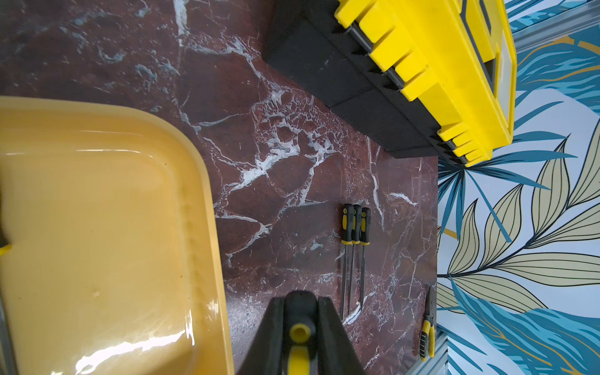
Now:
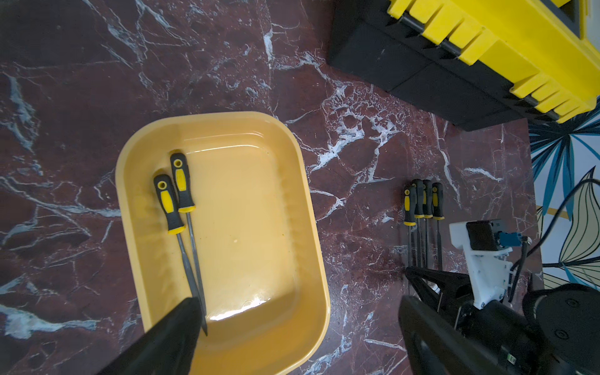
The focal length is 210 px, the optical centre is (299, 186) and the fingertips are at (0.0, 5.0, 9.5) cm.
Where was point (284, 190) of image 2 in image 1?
[187, 217]
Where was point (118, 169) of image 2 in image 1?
out of view
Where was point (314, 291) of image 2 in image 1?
[215, 349]
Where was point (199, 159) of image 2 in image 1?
[30, 166]
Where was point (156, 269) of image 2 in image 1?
out of view
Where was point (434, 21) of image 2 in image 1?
[384, 43]
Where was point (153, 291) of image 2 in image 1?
out of view
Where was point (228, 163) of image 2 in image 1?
[93, 176]
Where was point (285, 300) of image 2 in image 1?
[177, 364]
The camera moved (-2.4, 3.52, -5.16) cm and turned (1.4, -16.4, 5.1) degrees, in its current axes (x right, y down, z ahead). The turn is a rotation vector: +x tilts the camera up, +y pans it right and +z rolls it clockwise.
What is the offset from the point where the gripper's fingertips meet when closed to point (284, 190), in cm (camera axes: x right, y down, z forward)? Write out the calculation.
Same point in image 1: (187, 217)
Lens distortion: small
With the camera's turn undone = (187, 217) rotated by (-1.4, 16.4, -5.1) degrees = (258, 225)
Disparity in y = 225 - 190 = 35 px
Pixels from centre = 225 - 186 = 39 px
Depth = (focal length * move down - pixels from centre * move ahead) / disparity = (210 * 3.52 - 39 * (-5.16)) / 35 = (739.2 - (-201.24)) / 35 = 940.44 / 35 = 26.9 cm
Right of the camera = (x - centre x) * depth / focal length = (284 - 299) * 26.9 / 210 = -1.9 cm
Down from the camera = (y - centre y) * depth / focal length = (190 - 186) * 26.9 / 210 = 0.5 cm
Offset = (right, down, depth) - fingertips = (-1.9, 0.5, 26.9) - (0.0, 5.0, 9.5) = (-1.9, -4.5, 17.4) cm
If I closed now, would that point be between the fingertips? no
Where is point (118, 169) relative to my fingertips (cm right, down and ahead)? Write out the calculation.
Same point in image 1: out of view, so can't triangulate
Estimated depth ≈ 17.0 cm
Right of the camera = (x - centre x) * depth / focal length = (118 - 299) * 17.0 / 210 = -14.7 cm
Down from the camera = (y - centre y) * depth / focal length = (169 - 186) * 17.0 / 210 = -1.4 cm
Offset = (right, down, depth) - fingertips = (-14.7, -1.4, 17.0) - (0.0, 5.0, 9.5) = (-14.7, -6.4, 7.5) cm
If I closed now, would that point be between the fingertips? no
